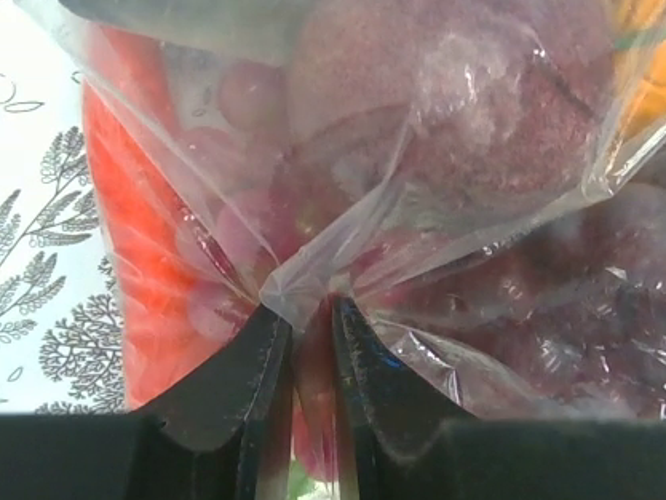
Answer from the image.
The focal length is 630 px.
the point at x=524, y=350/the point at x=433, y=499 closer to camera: The point at x=433, y=499.
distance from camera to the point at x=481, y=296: 137mm.
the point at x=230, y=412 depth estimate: 79mm.
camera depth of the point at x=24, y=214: 180mm.
